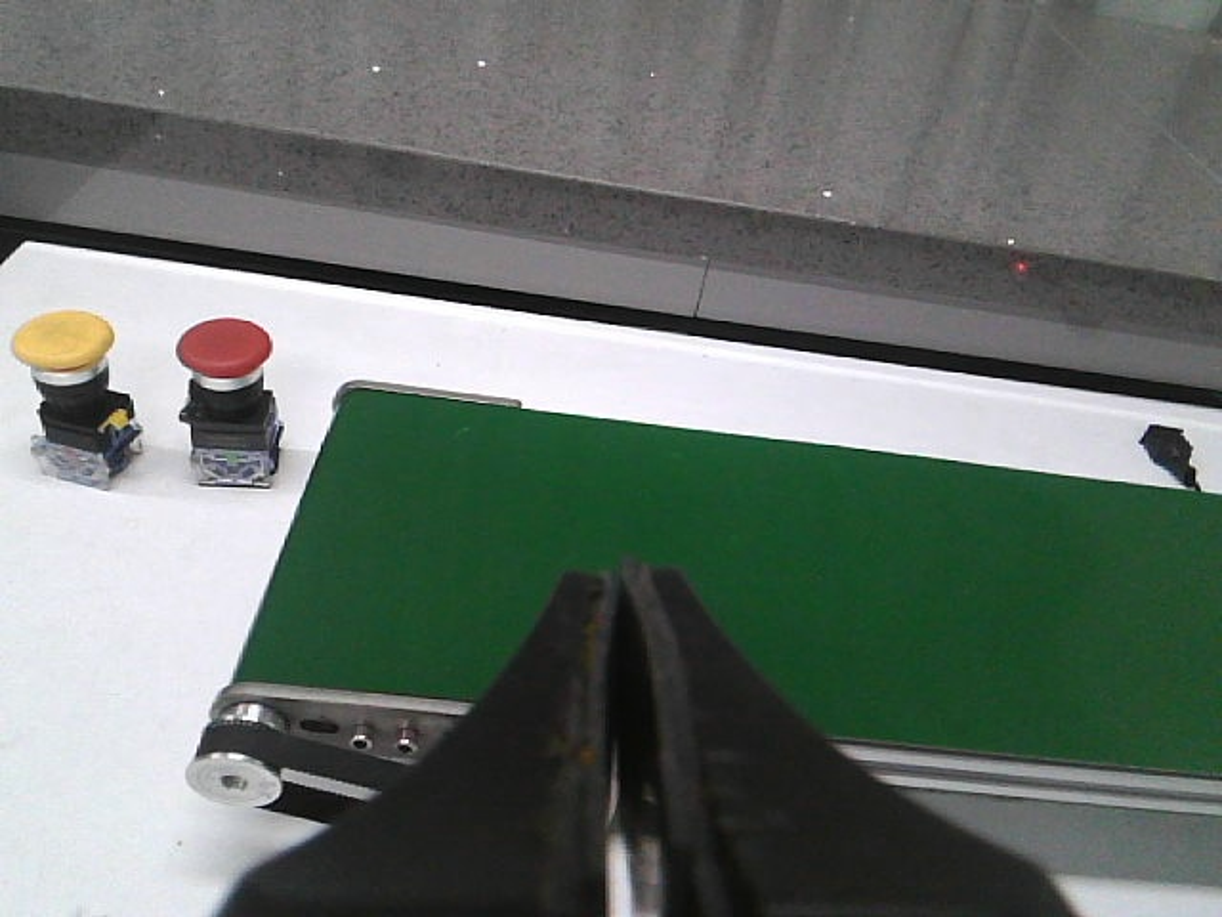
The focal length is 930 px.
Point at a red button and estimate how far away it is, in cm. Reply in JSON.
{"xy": [230, 400], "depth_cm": 41.6}
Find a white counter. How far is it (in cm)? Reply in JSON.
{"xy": [136, 612], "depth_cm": 38.7}
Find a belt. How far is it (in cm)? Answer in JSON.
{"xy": [764, 575], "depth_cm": 36.1}
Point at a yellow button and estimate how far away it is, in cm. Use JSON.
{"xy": [69, 392], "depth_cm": 40.5}
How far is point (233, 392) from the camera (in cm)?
41.4
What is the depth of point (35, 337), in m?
0.397
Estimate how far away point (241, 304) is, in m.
0.560
